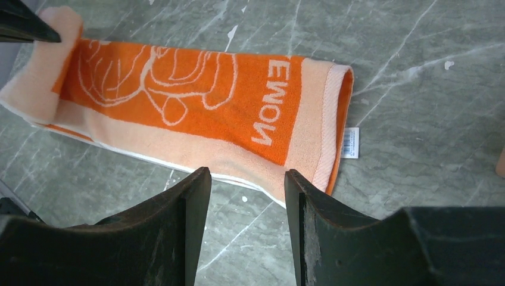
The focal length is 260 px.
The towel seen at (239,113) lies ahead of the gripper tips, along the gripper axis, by 16 centimeters.
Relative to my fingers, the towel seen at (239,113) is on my left.
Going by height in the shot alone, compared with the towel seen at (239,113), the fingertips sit lower.
